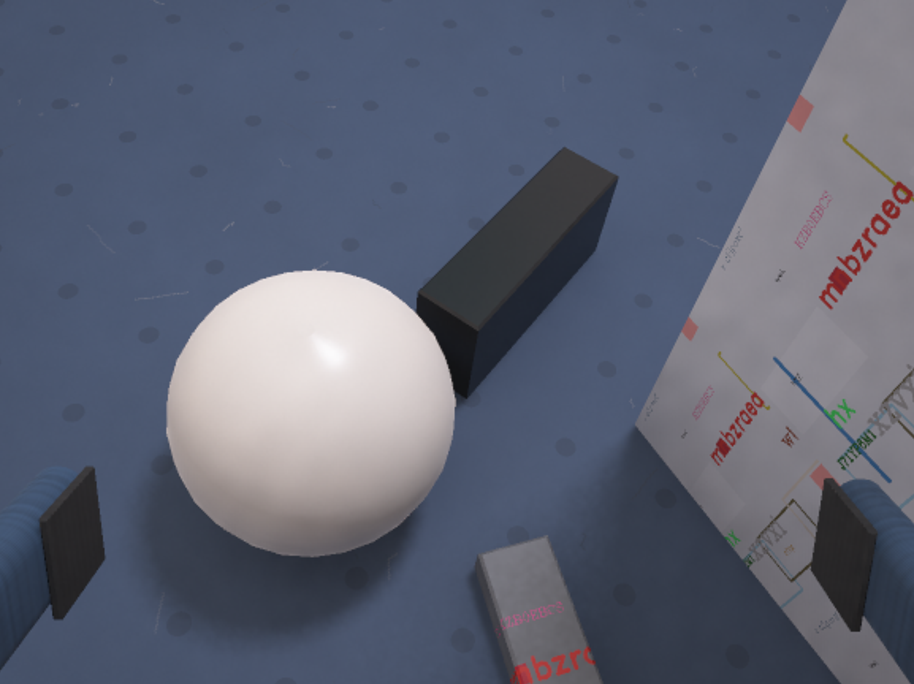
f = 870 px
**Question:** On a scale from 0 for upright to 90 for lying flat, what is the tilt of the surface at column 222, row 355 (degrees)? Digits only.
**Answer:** 55

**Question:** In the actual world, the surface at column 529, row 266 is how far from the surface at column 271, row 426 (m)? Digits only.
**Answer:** 0.09

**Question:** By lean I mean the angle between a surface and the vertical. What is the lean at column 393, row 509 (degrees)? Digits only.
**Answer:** 6

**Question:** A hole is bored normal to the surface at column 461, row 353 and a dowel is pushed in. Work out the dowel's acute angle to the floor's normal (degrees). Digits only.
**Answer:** 90

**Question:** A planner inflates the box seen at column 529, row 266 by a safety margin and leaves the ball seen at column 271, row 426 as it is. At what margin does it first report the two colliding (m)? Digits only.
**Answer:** 0.01

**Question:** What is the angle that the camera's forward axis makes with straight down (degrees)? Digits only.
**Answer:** 35

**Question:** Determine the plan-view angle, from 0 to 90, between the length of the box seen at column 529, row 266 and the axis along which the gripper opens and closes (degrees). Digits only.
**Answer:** 55

